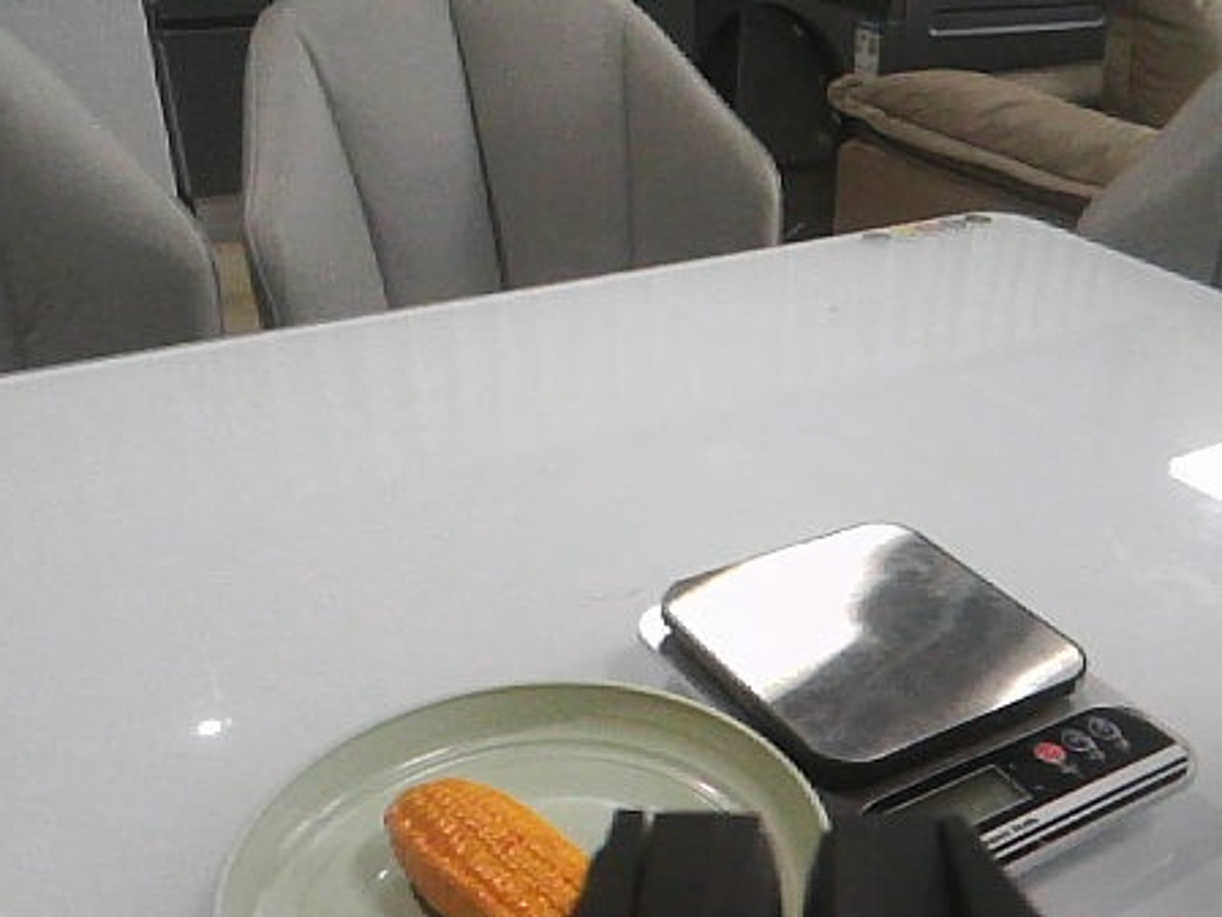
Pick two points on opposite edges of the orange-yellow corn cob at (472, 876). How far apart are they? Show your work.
Real size ≈ 4.2 cm
Edge pixels: (438, 914), (532, 812)
Apparent size = √((532 - 438)² + (914 - 812)²) = 139 px
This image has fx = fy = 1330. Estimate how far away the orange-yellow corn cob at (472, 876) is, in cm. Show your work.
Depth = focal length · real size / apparent size = 1330 · 4.2 / 139 = 40.2 cm
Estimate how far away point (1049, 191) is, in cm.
175.4
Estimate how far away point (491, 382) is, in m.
0.83
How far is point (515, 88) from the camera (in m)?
1.21
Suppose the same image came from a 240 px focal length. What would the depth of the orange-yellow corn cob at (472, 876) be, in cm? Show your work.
Depth = focal length · real size / apparent size = 240 · 4.2 / 139 = 7.3 cm
